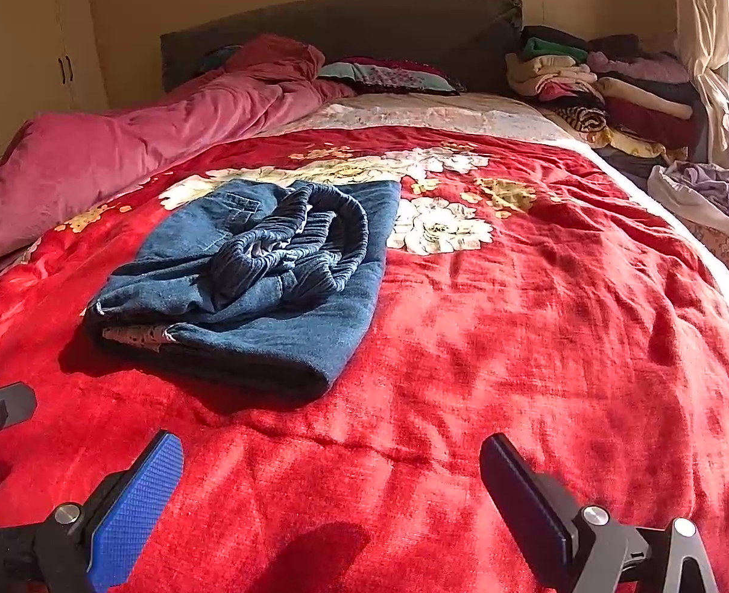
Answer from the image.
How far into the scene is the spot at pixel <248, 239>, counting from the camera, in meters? 0.194 meters
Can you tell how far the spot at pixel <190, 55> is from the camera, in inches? 69.1 inches
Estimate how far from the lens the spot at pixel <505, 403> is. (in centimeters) 16.7 centimeters
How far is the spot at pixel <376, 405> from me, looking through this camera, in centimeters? 17.0 centimeters
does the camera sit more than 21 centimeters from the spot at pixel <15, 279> yes
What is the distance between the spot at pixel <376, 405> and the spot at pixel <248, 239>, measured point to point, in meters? 0.110 meters
